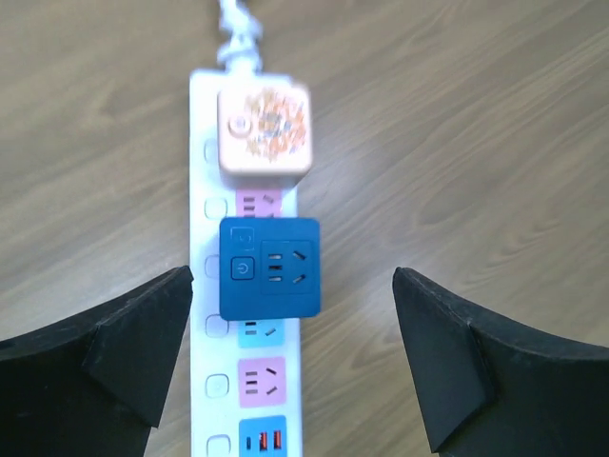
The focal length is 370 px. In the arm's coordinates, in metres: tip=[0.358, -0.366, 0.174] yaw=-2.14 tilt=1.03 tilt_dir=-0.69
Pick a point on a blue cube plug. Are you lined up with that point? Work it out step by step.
Blue cube plug: pixel (269, 254)
Spot straight below the gripper: (274, 277)
Gap right in the picture ≈ -0.002 m
Gap up in the picture ≈ 0.013 m
Picture right, in the arm's axes = (cos(yaw), sin(yaw)) = (cos(-2.14), sin(-2.14)) = (-0.539, -0.842)
Picture up, in the arm's axes = (-sin(yaw), cos(yaw)) = (0.842, -0.539)
Move = gap right × picture right + gap up × picture up = -0.002 × (-0.539, -0.842) + 0.013 × (0.842, -0.539) = (0.012, -0.005) m
New position = tip + move = (0.358, -0.366) + (0.012, -0.005) = (0.370, -0.371) m
Distance to move = √(0.012² + (-0.005)²) = 0.013 m
Lined up (within 0.02 m)? 0.013 < 0.02, so yes
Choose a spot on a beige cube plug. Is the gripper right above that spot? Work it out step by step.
Beige cube plug: pixel (265, 148)
Spot straight below the gripper: (274, 277)
Gap right in the picture ≈ -0.007 m
Gap up in the picture ≈ 0.075 m
Picture right, in the arm's axes = (cos(yaw), sin(yaw)) = (cos(-2.14), sin(-2.14)) = (-0.539, -0.842)
Picture up, in the arm's axes = (-sin(yaw), cos(yaw)) = (0.842, -0.539)
Move = gap right × picture right + gap up × picture up = -0.007 × (-0.539, -0.842) + 0.075 × (0.842, -0.539) = (0.067, -0.035) m
New position = tip + move = (0.358, -0.366) + (0.067, -0.035) = (0.425, -0.401) m
Distance to move = √(0.067² + (-0.035)²) = 0.076 m
Lined up (within 0.02 m)? 0.076 ≥ 0.02, so no
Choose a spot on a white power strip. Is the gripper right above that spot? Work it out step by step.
White power strip: pixel (219, 413)
Spot straight below the gripper: (274, 277)
Gap right in the picture ≈ -0.031 m
Gap up in the picture ≈ -0.093 m
Picture right, in the arm's axes = (cos(yaw), sin(yaw)) = (cos(-2.14), sin(-2.14)) = (-0.539, -0.842)
Picture up, in the arm's axes = (-sin(yaw), cos(yaw)) = (0.842, -0.539)
Move = gap right × picture right + gap up × picture up = -0.031 × (-0.539, -0.842) + (-0.093) × (0.842, -0.539) = (-0.062, 0.076) m
New position = tip + move = (0.358, -0.366) + (-0.062, 0.076) = (0.296, -0.290) m
Distance to move = √((-0.062)² + 0.076²) = 0.098 m
Lined up (within 0.02 m)? 0.098 ≥ 0.02, so no
